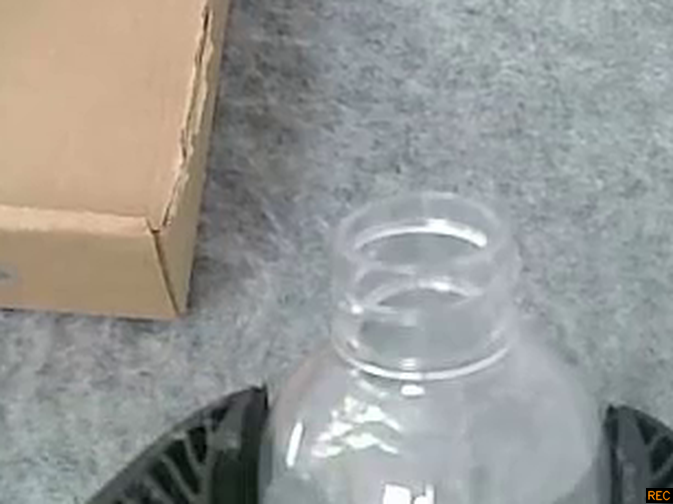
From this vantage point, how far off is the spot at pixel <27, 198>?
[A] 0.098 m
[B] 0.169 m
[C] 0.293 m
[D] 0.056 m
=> C
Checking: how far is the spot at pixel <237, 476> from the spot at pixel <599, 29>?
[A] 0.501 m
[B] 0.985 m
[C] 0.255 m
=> C
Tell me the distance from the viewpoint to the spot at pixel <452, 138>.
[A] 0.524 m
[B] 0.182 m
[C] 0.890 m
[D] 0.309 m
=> D
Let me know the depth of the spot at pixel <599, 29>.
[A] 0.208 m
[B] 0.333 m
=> B
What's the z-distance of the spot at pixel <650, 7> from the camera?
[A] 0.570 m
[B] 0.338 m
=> B
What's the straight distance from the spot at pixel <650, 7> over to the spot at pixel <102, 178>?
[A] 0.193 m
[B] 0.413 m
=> A
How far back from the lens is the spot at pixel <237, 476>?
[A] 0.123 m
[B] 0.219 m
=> A
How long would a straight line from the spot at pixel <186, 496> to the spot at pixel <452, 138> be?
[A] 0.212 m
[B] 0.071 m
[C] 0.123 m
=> A
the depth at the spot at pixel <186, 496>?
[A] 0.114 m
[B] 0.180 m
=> A
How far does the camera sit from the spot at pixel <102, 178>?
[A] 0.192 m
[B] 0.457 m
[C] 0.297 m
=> C
